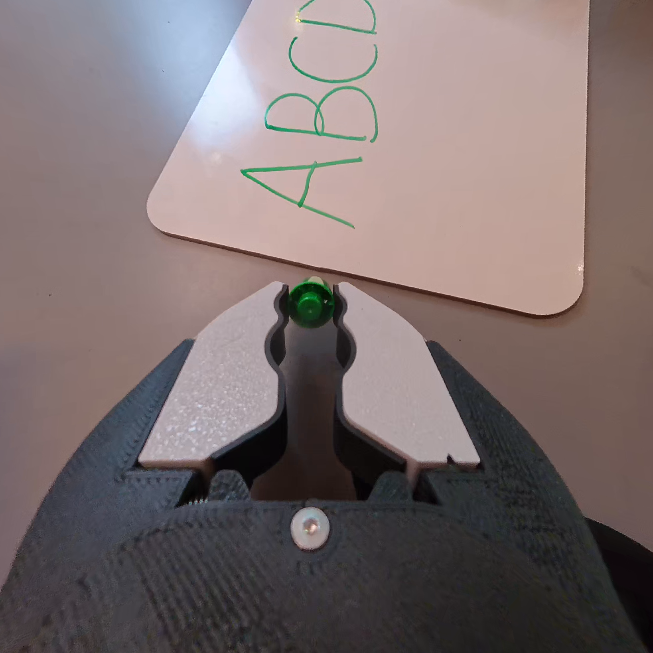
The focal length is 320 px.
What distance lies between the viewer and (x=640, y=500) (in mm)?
135

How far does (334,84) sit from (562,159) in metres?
0.142

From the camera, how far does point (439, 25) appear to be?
210 mm

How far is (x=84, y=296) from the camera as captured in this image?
0.163 m

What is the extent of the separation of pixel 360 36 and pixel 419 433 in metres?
0.263

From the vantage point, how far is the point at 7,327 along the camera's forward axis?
0.159 m

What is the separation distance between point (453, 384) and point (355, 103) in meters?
0.191

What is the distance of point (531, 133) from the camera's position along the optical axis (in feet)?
0.604

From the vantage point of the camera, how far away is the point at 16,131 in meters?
0.196

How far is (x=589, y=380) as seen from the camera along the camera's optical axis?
0.148 m

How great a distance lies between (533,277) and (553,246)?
21mm

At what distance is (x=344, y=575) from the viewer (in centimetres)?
4.7

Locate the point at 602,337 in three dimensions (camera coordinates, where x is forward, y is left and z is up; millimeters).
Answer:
(153, -125, -4)

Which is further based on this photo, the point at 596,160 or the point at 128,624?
the point at 596,160

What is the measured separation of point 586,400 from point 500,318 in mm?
47

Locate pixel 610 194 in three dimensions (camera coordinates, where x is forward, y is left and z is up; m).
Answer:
(0.172, -0.148, 0.070)

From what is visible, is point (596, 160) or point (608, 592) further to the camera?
point (596, 160)

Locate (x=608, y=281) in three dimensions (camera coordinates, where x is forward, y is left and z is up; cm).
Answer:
(16.0, -13.4, 2.3)

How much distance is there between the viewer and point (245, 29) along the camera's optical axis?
216 millimetres

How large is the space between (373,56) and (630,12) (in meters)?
0.171

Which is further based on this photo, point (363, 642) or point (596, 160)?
point (596, 160)
